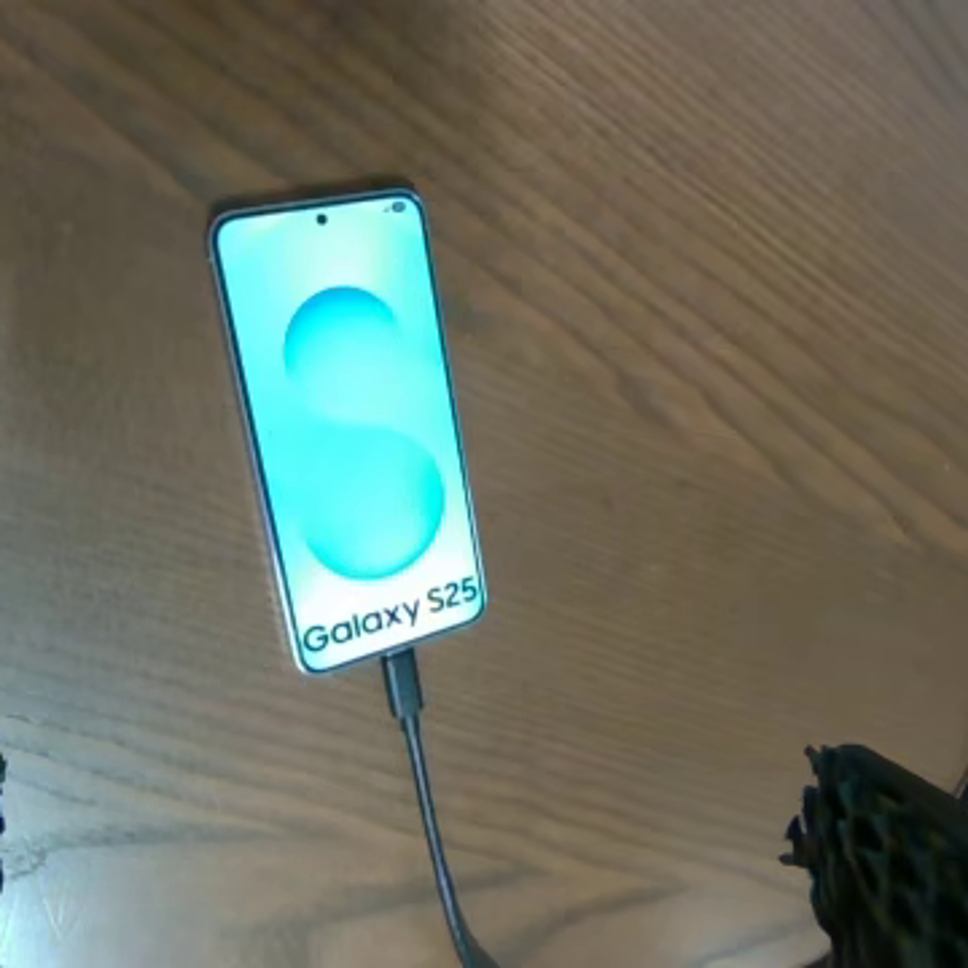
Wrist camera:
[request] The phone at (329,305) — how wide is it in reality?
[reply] About 6.9 centimetres
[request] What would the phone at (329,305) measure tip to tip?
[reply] About 14.4 centimetres
